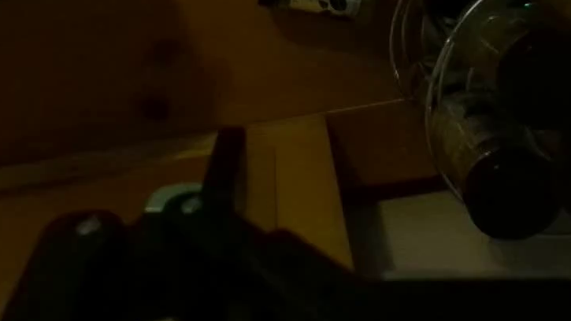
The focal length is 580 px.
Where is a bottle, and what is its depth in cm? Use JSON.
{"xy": [497, 172], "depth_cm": 27.9}
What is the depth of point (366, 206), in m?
0.566
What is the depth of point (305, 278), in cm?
8.7
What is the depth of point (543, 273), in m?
0.456
